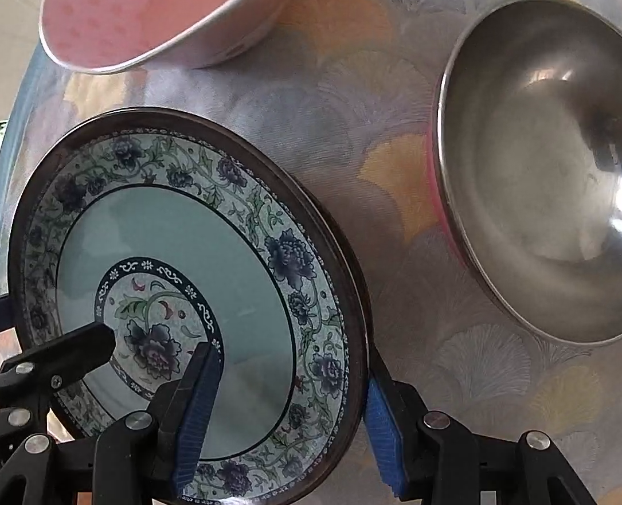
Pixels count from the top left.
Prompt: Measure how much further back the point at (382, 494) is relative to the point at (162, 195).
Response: 52 mm

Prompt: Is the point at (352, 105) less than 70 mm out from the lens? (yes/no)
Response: no

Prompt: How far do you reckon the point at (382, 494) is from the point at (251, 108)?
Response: 225 mm

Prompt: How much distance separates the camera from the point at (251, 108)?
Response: 161 mm

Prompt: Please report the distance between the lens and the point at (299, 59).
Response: 155 mm

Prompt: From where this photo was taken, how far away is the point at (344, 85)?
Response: 154 mm

